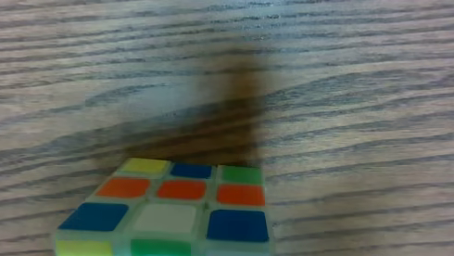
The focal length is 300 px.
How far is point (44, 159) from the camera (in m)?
0.130
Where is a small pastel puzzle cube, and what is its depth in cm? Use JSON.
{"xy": [165, 239], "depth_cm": 7.5}
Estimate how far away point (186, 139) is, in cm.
12.4
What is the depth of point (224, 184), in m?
0.107
